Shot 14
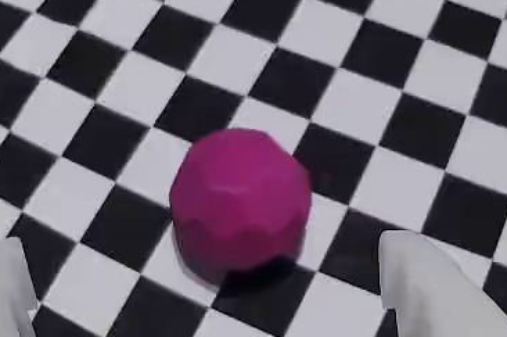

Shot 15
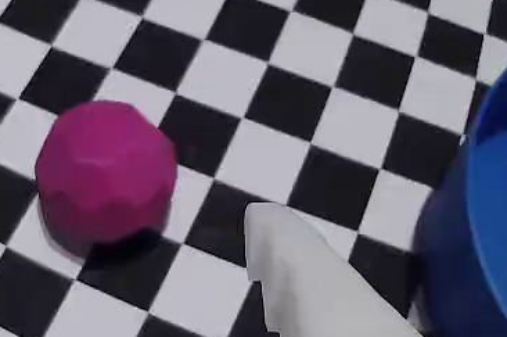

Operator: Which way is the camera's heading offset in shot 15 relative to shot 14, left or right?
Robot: right
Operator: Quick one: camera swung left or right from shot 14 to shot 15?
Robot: right
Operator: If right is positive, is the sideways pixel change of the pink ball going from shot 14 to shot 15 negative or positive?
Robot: negative
